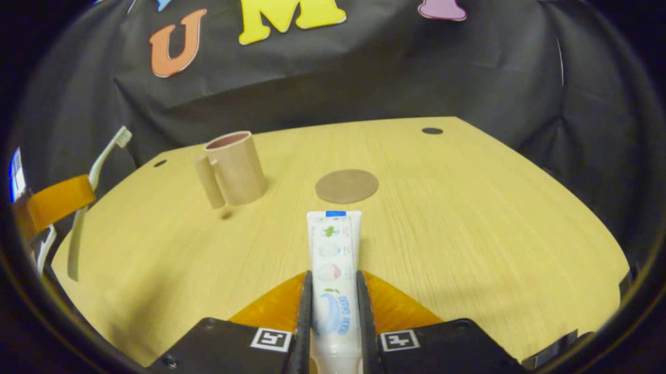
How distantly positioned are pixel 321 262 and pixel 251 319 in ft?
0.212

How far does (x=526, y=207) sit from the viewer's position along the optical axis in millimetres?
201

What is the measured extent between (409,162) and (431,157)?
1.82 inches

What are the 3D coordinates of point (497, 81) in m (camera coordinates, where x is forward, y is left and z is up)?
(0.440, -0.483, 0.347)

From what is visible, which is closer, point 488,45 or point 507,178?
point 507,178

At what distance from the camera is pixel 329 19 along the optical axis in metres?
0.457

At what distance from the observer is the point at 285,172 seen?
1.259 ft

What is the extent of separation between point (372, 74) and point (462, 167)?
41.1 cm

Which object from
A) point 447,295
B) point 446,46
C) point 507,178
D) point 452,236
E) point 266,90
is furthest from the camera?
point 266,90

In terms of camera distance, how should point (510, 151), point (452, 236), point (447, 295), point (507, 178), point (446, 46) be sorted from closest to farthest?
point (447, 295) → point (452, 236) → point (507, 178) → point (510, 151) → point (446, 46)

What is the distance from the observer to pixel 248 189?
1.014 feet

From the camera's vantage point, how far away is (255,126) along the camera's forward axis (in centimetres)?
65.6

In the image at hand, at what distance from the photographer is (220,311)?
0.515ft

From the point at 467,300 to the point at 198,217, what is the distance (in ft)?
1.198

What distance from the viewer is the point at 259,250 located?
0.228 m

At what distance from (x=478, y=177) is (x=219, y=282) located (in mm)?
372

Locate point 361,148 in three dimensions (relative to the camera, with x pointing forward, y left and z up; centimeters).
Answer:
(43.2, -5.7, 8.7)

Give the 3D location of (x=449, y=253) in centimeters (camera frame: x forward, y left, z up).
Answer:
(18.4, -11.3, -7.5)

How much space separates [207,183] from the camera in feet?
0.807

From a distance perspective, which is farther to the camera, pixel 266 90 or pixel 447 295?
pixel 266 90

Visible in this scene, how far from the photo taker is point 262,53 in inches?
20.96

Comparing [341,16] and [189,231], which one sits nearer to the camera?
[189,231]

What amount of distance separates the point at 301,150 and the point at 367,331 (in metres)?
0.428
